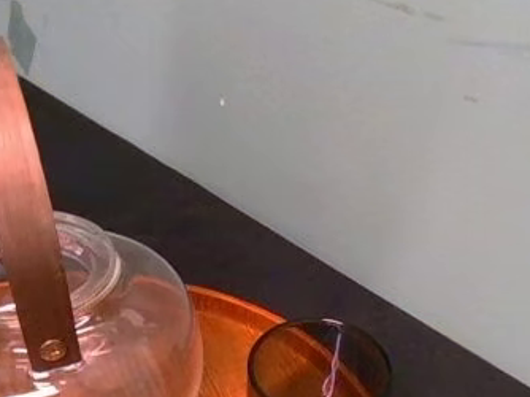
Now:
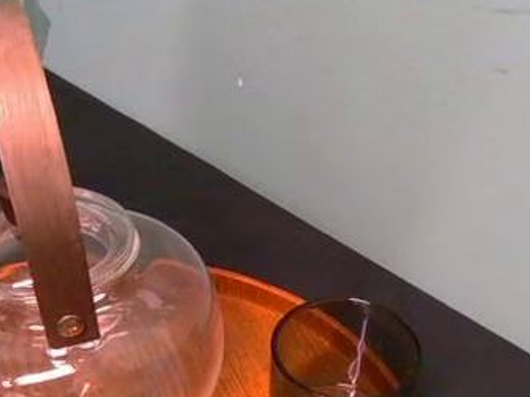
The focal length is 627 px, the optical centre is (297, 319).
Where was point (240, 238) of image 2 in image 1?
[221, 256]
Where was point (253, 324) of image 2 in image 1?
[232, 342]
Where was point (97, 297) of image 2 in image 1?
[79, 321]
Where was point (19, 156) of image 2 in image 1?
[3, 192]
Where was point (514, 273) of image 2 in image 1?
[486, 292]
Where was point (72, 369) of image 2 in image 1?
[55, 390]
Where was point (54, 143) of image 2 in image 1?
[37, 179]
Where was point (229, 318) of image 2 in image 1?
[208, 335]
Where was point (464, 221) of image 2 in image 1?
[437, 241]
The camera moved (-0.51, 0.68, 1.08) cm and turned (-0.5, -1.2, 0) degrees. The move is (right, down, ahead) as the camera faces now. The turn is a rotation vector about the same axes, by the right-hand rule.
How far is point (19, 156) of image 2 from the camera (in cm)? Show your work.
Match in image 1: (3, 192)
Lens distortion: small
Without the rotation = (3, 192) rotated by (0.5, 1.2, 0) degrees = (18, 188)
Parallax in y = 188 - 156 = 32 px
Pixels from centre = 188 - 319 = -131 px
Depth = (focal length * move down - pixels from centre * move ahead) / parallax = (627 * 0.68 - (-131) * 1.08) / 32 = (426.36 - (-141.48)) / 32 = 567.84 / 32 = 17.7 cm
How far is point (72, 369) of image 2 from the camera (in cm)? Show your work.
Match in image 1: (55, 390)
Lens distortion: small
Without the rotation = (55, 390) rotated by (0.5, 1.2, 0) degrees = (70, 384)
Parallax in y = 384 - 369 = 15 px
Pixels from centre = 384 - 319 = 65 px
Depth = (focal length * move down - pixels from centre * move ahead) / parallax = (627 * 0.68 - 65 * 1.08) / 15 = (426.36 - 70.2) / 15 = 356.16 / 15 = 23.7 cm
